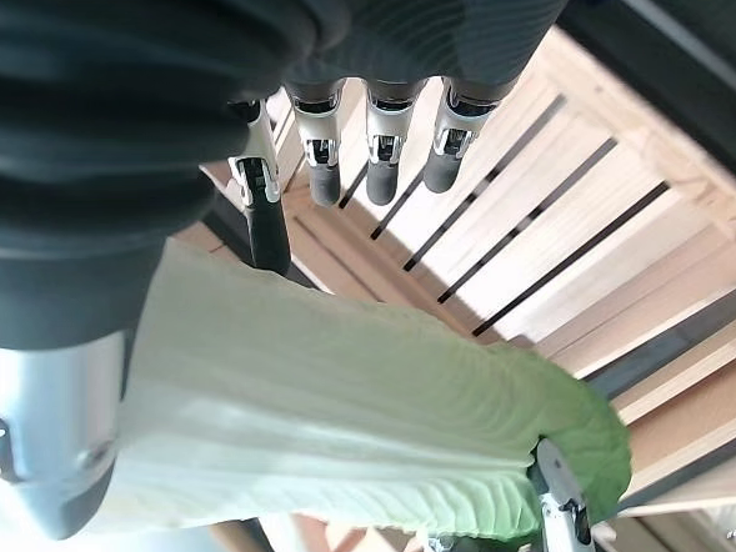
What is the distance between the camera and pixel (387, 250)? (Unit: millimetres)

~692mm

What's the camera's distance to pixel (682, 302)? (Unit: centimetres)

~43.4cm

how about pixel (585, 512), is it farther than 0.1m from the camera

yes

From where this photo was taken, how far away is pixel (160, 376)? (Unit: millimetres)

~84mm

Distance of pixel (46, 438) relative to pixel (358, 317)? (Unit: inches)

~2.7in

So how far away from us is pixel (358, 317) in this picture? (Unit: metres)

~0.107m

